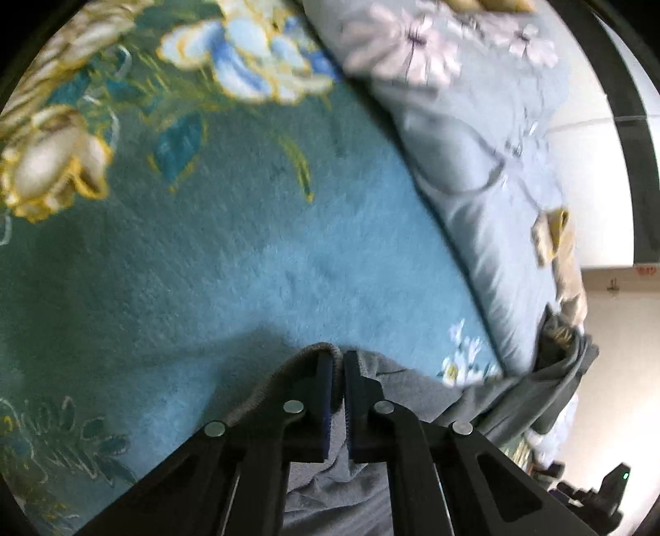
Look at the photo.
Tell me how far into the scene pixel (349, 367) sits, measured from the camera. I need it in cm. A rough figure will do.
11 centimetres

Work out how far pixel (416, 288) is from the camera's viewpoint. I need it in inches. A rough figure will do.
9 inches

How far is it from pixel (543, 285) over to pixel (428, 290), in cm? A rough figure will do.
38 centimetres

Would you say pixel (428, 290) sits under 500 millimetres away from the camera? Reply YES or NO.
YES

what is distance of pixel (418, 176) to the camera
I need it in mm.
220 millimetres

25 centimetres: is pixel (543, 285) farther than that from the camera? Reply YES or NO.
YES

